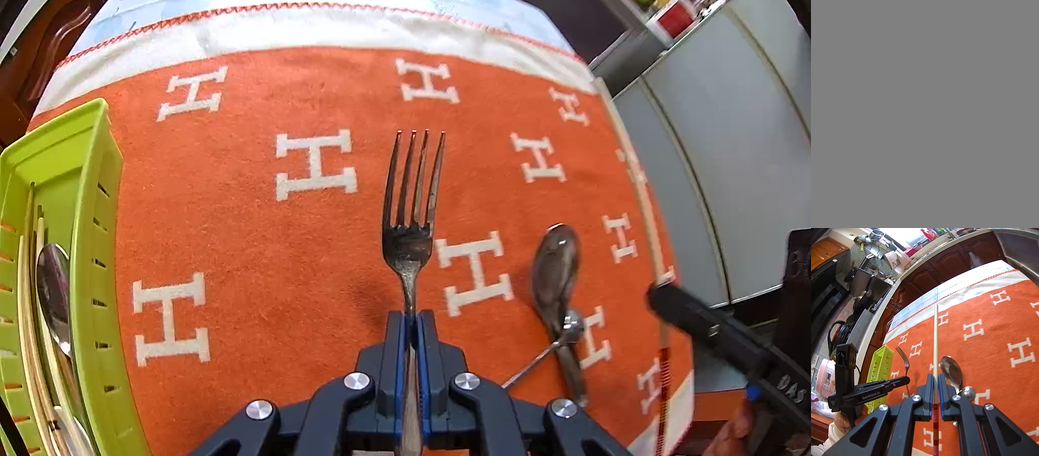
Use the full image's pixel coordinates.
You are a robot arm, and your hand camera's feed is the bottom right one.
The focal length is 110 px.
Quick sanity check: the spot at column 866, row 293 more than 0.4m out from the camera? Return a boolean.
true
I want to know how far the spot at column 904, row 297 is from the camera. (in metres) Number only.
0.972
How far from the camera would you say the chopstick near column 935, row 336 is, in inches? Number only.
5.6
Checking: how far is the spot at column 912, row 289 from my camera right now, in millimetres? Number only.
1095
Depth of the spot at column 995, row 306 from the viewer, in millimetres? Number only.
196
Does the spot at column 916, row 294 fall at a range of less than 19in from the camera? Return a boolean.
false
